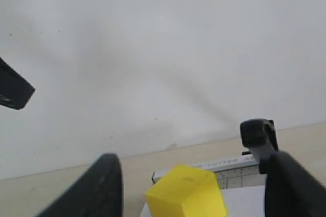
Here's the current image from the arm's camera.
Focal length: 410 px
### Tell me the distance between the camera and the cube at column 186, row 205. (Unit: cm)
44.4 cm.

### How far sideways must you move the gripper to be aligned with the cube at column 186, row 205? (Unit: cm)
Left by 0.6 cm.

